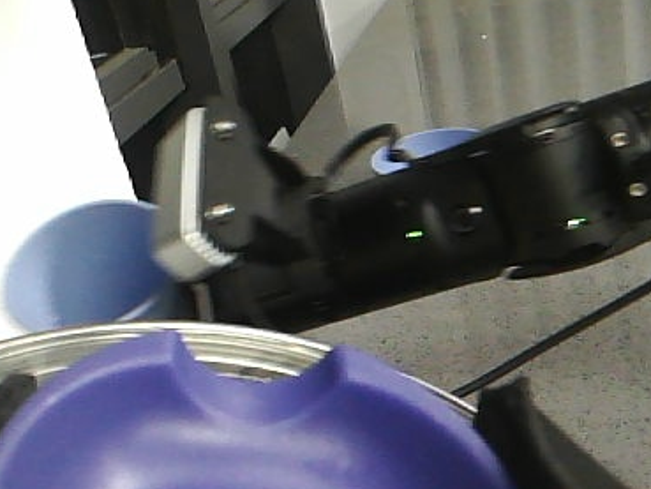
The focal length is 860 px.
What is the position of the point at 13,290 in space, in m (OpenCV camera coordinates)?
(-0.155, 0.023, 0.423)

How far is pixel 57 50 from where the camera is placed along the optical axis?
786 millimetres

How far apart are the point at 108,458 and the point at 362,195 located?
0.300 m

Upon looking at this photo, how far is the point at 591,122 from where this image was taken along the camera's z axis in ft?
1.132

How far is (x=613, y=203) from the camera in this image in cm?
34.5

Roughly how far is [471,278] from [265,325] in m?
0.095

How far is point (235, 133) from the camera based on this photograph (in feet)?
1.172

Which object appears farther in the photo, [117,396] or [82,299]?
[82,299]

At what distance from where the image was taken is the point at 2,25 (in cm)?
70.9

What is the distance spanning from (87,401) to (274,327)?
12.35 inches

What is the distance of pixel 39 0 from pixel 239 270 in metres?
0.496

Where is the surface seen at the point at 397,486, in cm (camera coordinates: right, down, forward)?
(0.7, 2.5, 9.3)

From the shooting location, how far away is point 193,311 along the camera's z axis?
0.423 m

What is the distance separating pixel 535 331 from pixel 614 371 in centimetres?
8.7

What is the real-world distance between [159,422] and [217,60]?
178.4 centimetres

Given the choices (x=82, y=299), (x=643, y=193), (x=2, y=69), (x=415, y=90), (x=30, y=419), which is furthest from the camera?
(x=415, y=90)

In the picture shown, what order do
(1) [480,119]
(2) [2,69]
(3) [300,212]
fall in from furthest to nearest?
(1) [480,119] > (2) [2,69] > (3) [300,212]

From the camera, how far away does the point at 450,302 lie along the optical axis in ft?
2.853

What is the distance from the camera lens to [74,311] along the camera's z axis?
17.43 inches

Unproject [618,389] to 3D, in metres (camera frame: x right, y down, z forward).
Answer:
(0.228, 0.112, 0.709)

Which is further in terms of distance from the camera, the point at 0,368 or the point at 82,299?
the point at 82,299

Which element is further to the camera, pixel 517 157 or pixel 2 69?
pixel 2 69

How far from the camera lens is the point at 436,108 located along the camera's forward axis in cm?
141.8
